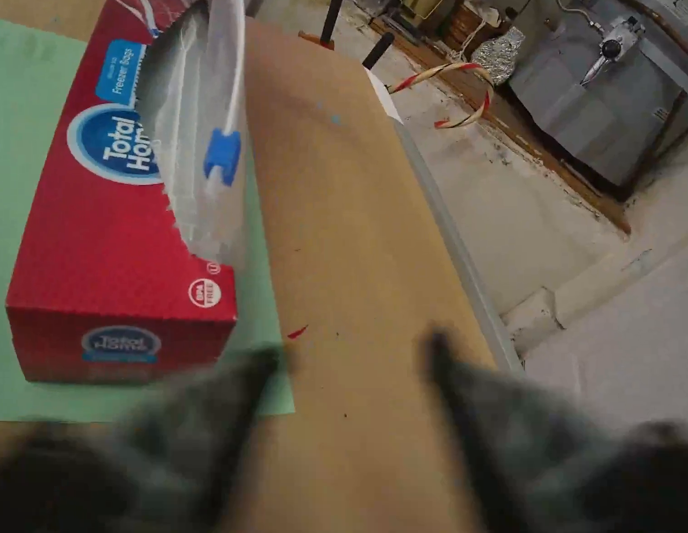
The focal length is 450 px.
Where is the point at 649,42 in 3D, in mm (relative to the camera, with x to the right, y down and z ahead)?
(899, -651, 1130)

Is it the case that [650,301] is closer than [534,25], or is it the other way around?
[650,301]

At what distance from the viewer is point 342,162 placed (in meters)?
0.40

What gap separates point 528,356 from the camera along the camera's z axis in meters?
1.63

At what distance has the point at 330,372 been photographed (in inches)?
10.35

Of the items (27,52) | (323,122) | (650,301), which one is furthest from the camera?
(650,301)

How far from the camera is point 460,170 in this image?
4.765 feet

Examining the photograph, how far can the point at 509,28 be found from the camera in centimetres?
152.3

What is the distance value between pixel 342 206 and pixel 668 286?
126.3 centimetres

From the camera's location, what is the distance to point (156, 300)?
0.530 feet

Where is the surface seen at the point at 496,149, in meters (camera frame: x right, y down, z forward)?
(0.490, -0.373, 1.371)

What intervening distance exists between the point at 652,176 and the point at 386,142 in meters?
1.50

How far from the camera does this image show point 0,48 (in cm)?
25.8

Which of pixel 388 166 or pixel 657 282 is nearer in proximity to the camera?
pixel 388 166

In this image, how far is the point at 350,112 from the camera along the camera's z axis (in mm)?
459

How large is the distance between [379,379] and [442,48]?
1.48m

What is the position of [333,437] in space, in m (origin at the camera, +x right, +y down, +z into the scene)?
(-0.006, 0.093, 0.240)

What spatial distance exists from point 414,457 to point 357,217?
0.19m

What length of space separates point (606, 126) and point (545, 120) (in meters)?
0.19

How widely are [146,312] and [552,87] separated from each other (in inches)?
60.11

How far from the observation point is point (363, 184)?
0.39 m

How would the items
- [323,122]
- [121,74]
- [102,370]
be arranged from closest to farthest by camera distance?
[102,370]
[121,74]
[323,122]

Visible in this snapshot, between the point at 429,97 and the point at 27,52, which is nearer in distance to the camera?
the point at 27,52
